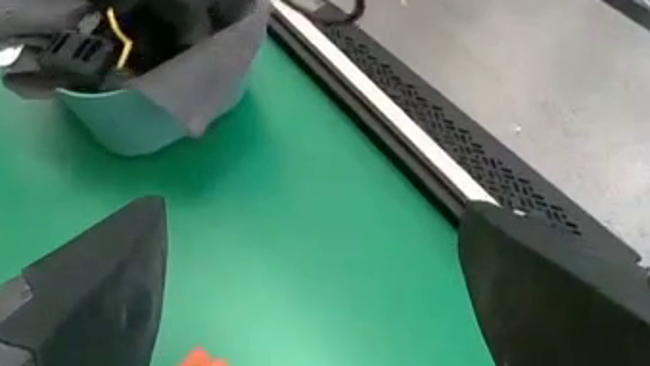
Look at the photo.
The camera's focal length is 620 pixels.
With the gripper as reference, the teal basket near x=133, y=129 sits to the left.
The along-axis distance from the fingertips to the teal basket near x=133, y=129 works out to 387 mm.
